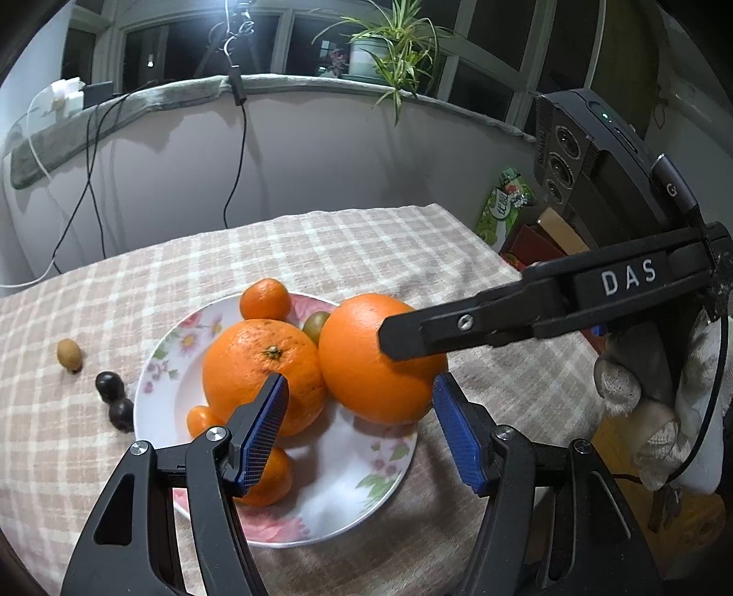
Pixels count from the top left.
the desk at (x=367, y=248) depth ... 341 mm
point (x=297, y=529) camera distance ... 103 mm
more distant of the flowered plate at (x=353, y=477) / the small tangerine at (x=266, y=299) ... the small tangerine
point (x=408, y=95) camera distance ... 432 mm
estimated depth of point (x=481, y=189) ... 724 mm
